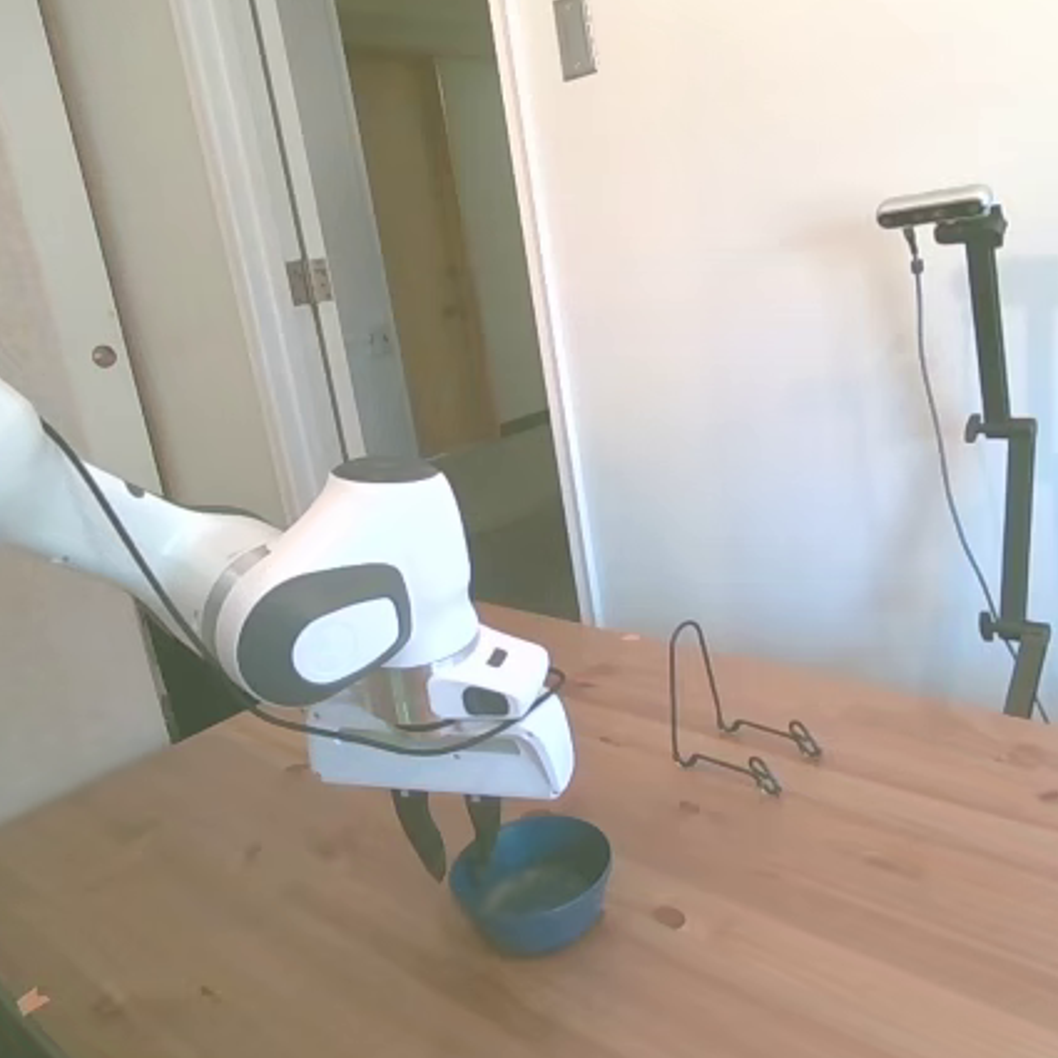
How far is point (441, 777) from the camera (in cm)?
71.2
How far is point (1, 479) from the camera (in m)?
0.45
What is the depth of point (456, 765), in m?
0.70
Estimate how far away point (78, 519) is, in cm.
57.6
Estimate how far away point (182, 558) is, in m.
0.63
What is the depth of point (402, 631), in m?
0.61
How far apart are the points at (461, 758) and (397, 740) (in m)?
0.05
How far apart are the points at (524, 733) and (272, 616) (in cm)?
19.8
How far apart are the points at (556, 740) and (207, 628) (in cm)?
24.4
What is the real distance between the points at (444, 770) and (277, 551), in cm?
21.9
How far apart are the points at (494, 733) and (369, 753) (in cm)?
10.2
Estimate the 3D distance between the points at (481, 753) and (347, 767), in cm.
11.2
